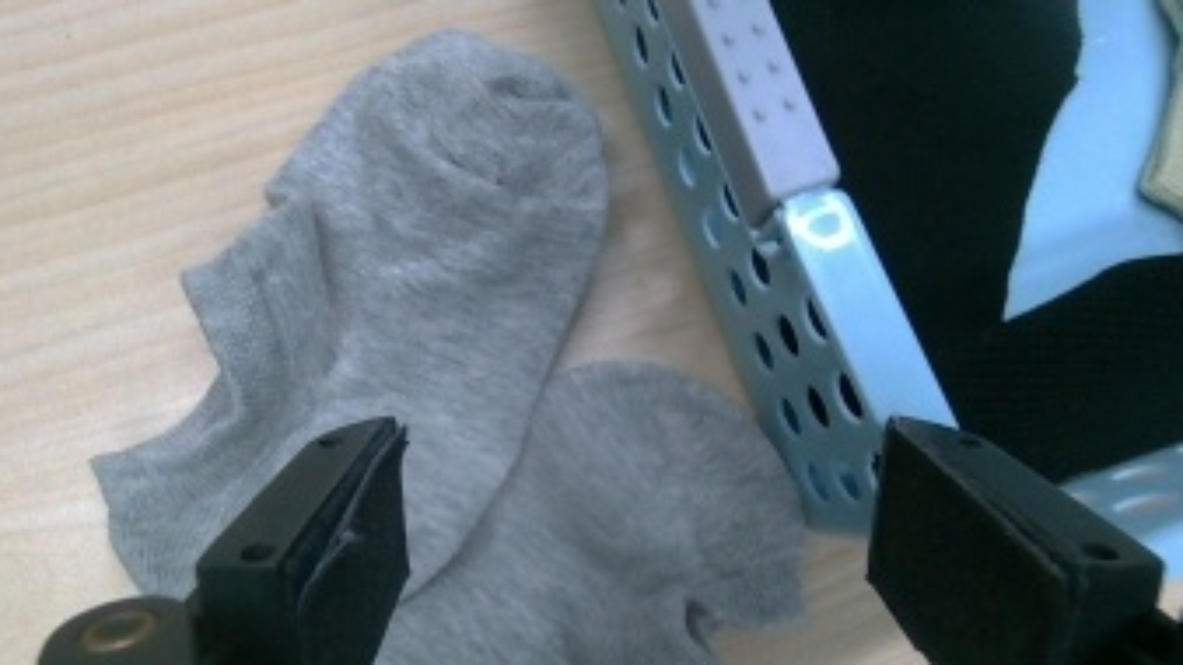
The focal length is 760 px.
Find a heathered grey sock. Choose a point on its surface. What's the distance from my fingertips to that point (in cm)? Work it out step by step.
Where the fingertips would meet: at (632, 470), depth ≈ 11.4 cm
Heathered grey sock: at (383, 306), depth ≈ 17.4 cm
Forward = object depth - fingertip depth = 17.4 - 11.4 = 6.0 cm
Right of the fingertips ≈ -5.2 cm
Down from the fingertips ≈ -3.4 cm
Distance = sqrt(forward^2 + right^2 + down^2) = sqrt(6.0^2 + (-5.2)^2 + (-3.4)^2) = 8.6 cm
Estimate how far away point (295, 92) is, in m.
0.18
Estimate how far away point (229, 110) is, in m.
0.18
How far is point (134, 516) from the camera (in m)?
0.17
